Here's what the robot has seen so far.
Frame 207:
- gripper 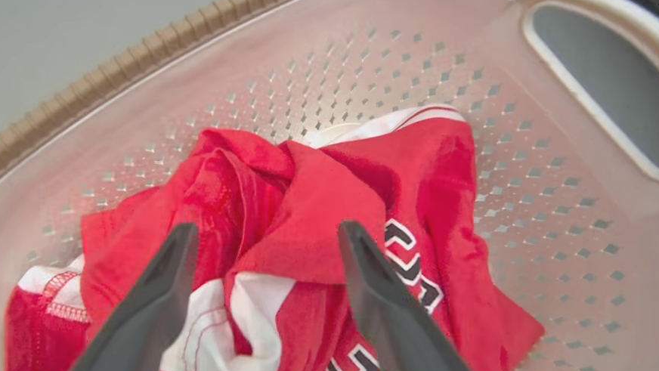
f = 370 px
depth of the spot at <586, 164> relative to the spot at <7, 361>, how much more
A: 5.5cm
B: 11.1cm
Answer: A
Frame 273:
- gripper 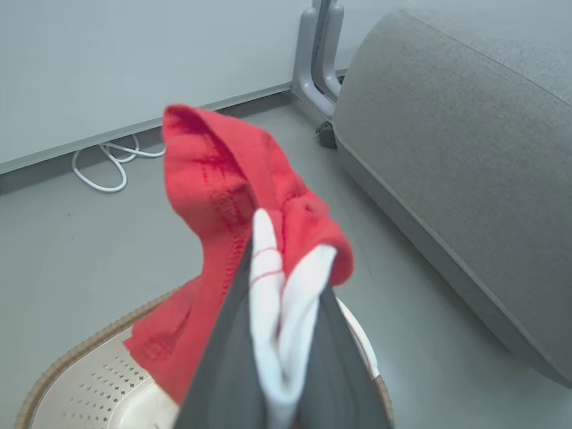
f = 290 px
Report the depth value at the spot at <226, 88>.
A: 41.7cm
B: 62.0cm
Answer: B
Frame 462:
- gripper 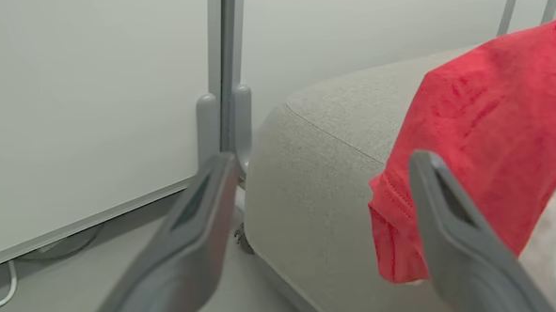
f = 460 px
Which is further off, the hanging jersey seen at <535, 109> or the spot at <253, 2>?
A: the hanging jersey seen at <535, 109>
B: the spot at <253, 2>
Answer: B
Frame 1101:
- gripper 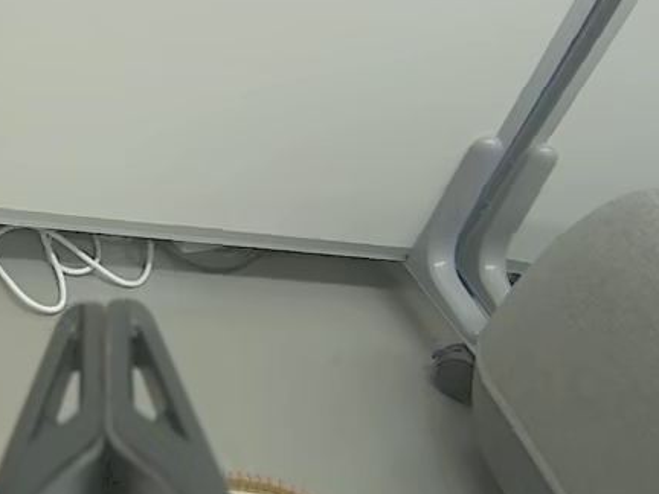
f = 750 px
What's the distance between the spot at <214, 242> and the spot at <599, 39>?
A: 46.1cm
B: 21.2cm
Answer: A
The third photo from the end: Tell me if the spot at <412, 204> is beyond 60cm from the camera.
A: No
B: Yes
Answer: A
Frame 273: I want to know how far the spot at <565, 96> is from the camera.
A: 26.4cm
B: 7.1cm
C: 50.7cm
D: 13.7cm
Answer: A
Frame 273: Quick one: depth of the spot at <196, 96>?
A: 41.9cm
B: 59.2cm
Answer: B
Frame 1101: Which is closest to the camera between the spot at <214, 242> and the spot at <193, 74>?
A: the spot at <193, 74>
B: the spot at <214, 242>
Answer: A
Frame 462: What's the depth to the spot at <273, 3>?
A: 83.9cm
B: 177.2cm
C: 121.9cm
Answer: A
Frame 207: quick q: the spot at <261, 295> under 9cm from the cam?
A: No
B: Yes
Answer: A
